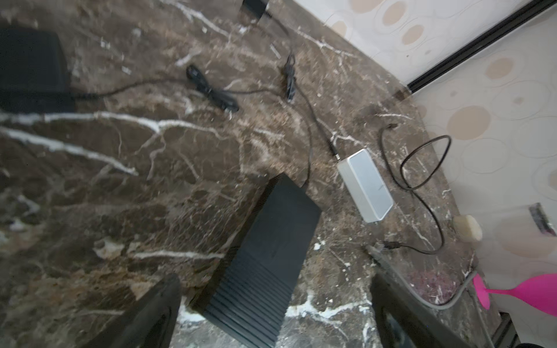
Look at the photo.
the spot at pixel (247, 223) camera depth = 18.9 centimetres
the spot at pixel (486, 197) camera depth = 58.6 centimetres
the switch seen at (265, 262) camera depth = 17.2 centimetres
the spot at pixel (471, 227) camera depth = 49.3 centimetres
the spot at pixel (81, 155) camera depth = 14.7 centimetres
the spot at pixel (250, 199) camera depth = 21.3 centimetres
